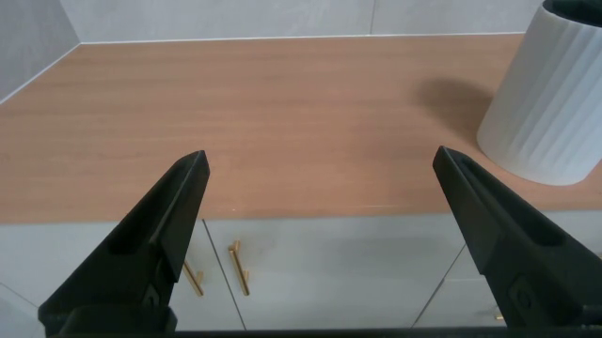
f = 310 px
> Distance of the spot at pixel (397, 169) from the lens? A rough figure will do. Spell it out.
forty centimetres
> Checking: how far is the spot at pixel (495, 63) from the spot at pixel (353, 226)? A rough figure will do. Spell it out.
fifty-four centimetres
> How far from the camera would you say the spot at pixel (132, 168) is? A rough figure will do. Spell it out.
forty-one centimetres
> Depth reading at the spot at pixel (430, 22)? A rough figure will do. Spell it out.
seventy-five centimetres
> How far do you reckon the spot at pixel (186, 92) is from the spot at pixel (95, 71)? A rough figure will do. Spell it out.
twenty-four centimetres
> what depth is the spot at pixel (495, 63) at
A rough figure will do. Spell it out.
sixty-five centimetres
